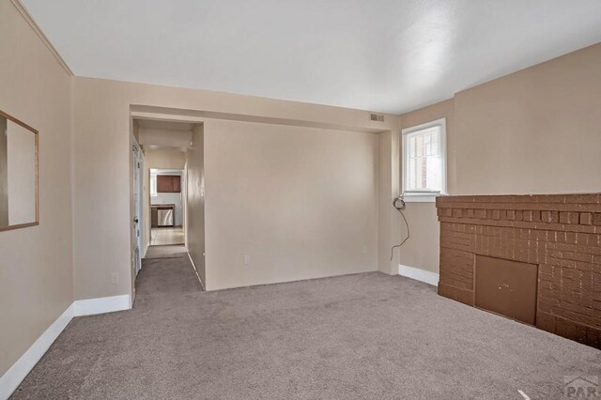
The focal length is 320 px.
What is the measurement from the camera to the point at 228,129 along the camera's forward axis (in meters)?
4.41

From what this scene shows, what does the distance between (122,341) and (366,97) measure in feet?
12.7

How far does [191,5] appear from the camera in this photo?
2.19 meters

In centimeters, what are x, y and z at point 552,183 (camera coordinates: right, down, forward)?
(245, -16, 311)

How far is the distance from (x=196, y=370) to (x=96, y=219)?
215 centimetres

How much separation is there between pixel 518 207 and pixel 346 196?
2.47 metres

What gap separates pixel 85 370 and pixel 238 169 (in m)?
2.81

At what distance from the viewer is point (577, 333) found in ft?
9.04

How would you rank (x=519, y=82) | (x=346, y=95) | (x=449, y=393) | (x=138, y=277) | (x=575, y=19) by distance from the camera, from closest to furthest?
1. (x=449, y=393)
2. (x=575, y=19)
3. (x=519, y=82)
4. (x=346, y=95)
5. (x=138, y=277)

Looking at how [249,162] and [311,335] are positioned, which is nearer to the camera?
[311,335]

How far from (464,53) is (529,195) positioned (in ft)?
5.03

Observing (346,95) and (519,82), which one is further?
(346,95)

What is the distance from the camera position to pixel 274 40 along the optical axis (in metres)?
2.71

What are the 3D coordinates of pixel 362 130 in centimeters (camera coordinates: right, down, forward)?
(100, -113, 513)

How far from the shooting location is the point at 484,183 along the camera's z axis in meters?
3.79

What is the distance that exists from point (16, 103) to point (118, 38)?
929mm

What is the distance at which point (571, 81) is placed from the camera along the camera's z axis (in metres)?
2.96

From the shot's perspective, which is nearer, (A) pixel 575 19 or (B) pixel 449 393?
(B) pixel 449 393

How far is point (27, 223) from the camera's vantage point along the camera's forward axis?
7.54 ft

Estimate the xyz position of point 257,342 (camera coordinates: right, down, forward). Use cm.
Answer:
(-37, 123, 276)

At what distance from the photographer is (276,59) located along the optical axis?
3.09 m

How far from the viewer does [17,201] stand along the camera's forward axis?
2154 mm

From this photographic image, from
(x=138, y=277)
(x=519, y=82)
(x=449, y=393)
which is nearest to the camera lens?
(x=449, y=393)
